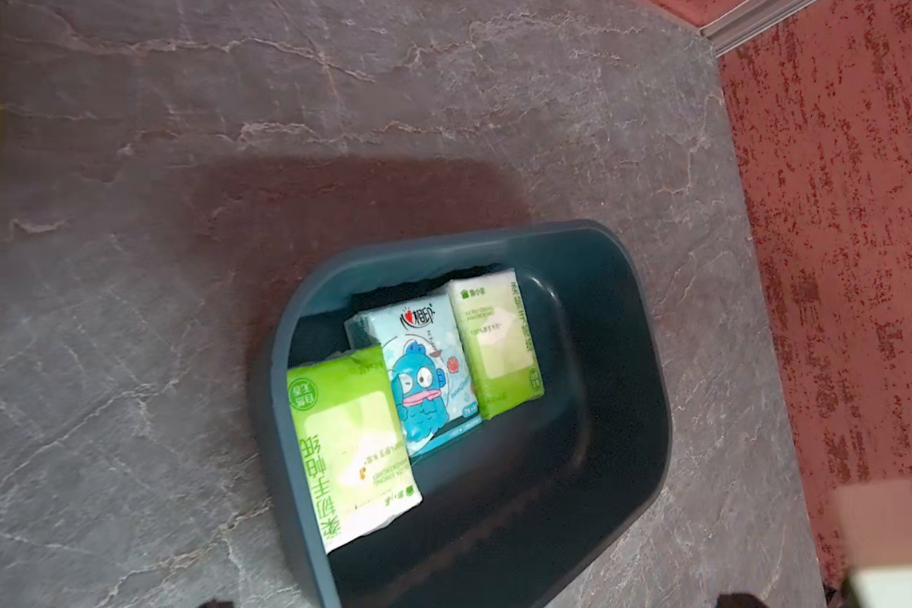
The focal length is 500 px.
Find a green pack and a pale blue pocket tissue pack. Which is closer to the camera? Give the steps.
Green pack: pixel (342, 393), depth ≈ 21.2 cm
Pale blue pocket tissue pack: pixel (416, 328), depth ≈ 24.6 cm
Compare the depths: 21.2 < 24.6
Closer to the camera: green pack
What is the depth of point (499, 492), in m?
0.304
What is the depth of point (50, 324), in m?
0.181
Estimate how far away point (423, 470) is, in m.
0.271
